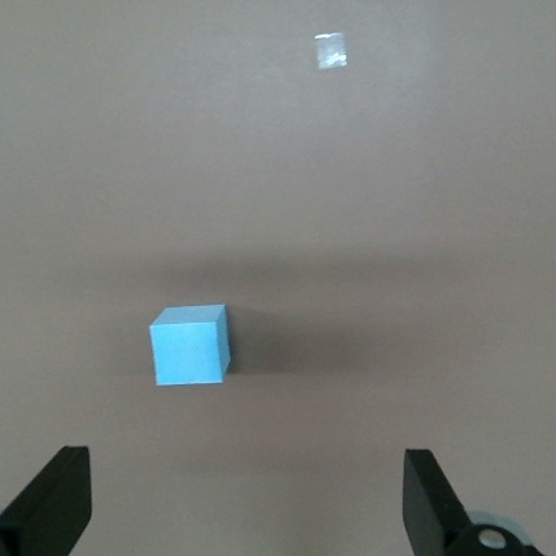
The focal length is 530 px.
How far ahead, along the approach direction, is the blue block at (191, 345) from the gripper fingers? Roughly is fine. About 32 centimetres
Compared with the jaws, is the blue block at (191, 345) on the left or the right? Left
